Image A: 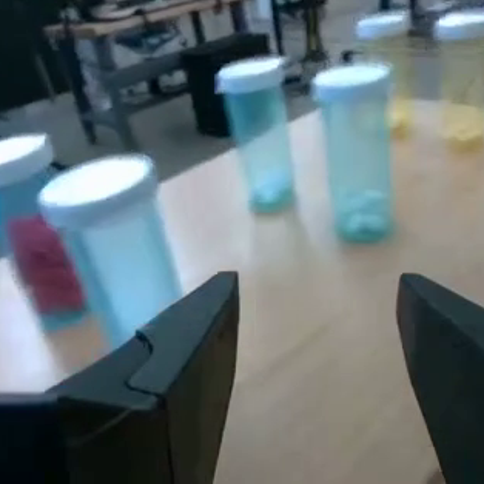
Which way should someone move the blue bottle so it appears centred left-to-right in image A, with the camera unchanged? left
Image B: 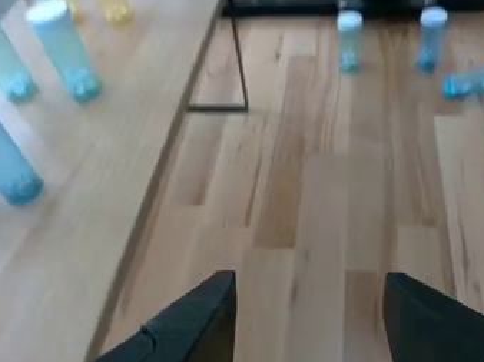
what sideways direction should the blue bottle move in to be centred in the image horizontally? right
